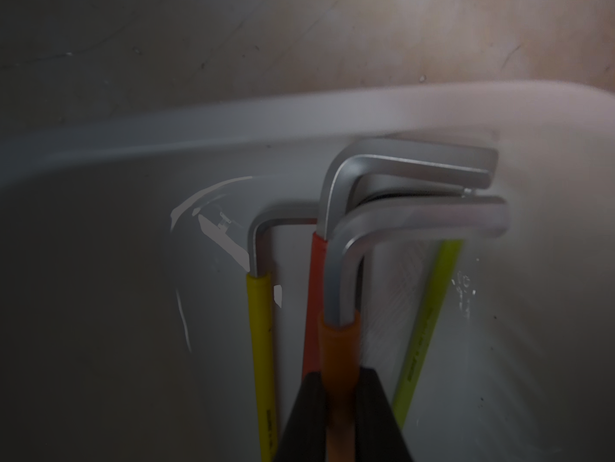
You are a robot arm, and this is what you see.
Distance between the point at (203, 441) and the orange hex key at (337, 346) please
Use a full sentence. The straight-line distance between the point at (203, 441) and the orange hex key at (337, 346) is 11.7 cm.
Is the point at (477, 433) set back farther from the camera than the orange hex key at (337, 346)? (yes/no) Yes.
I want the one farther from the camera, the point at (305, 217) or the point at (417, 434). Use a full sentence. Of the point at (305, 217) and the point at (417, 434), the one with the larger depth is the point at (417, 434).
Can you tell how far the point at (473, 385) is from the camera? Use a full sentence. The estimated depth of the point at (473, 385) from the camera is 13.5 cm.
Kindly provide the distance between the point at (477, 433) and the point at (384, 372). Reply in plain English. Straight-line distance, the point at (477, 433) to the point at (384, 372): 6.0 cm.
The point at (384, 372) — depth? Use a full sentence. The distance from the camera to the point at (384, 372) is 13.6 cm.
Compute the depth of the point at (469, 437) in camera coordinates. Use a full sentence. The point at (469, 437) has a depth from the camera of 14.4 cm.
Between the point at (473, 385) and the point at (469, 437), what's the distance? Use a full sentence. The point at (469, 437) lies at a distance from the point at (473, 385) of about 3.1 cm.
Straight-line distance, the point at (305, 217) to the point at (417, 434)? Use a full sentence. The Euclidean distance from the point at (305, 217) to the point at (417, 434) measures 12.5 cm.
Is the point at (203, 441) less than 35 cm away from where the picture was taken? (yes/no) Yes.
